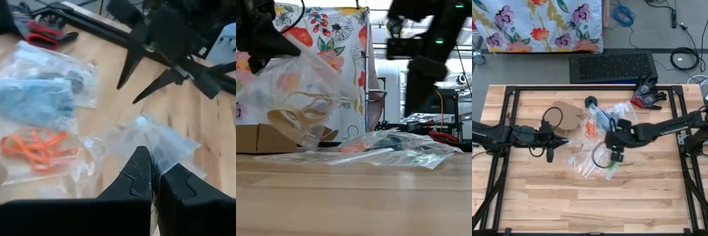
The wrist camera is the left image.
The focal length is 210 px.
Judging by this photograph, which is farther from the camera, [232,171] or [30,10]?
[30,10]

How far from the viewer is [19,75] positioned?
1.171 feet

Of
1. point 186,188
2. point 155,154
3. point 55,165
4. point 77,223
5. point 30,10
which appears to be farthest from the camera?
point 30,10

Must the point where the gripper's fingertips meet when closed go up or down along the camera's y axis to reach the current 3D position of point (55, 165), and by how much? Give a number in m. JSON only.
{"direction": "down", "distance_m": 0.046}

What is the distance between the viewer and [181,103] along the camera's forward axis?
1.705 ft

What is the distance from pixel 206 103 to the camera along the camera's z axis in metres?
0.555

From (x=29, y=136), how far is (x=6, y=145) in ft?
0.102

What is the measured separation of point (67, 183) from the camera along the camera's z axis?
285 millimetres

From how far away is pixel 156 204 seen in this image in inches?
3.29

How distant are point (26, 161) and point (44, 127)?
5.7 centimetres

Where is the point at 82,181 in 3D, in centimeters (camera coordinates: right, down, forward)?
(-4.8, 8.6, 29.2)

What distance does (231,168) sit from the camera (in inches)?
15.46

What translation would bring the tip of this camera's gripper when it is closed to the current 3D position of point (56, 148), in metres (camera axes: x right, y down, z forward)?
(-0.107, 0.025, 0.207)

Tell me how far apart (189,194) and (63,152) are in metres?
0.279

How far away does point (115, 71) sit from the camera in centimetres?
54.3

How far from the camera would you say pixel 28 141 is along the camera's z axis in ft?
1.016

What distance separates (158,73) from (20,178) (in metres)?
0.459

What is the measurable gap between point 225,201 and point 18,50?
438mm

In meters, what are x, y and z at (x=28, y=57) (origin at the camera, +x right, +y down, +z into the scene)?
(-0.161, -0.108, 0.393)

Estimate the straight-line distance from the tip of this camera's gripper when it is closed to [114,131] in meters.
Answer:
0.274

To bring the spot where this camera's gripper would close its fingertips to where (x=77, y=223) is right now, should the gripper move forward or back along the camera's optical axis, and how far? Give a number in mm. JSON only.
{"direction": "back", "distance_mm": 72}

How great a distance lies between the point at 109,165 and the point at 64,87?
5.70 inches

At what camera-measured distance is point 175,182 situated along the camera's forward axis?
0.067 metres

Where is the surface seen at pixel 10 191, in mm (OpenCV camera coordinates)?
(-128, 87, 258)

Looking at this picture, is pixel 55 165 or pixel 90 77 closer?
pixel 55 165

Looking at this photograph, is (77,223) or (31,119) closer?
(77,223)

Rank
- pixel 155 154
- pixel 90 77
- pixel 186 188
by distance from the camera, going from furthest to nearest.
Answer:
pixel 90 77, pixel 155 154, pixel 186 188
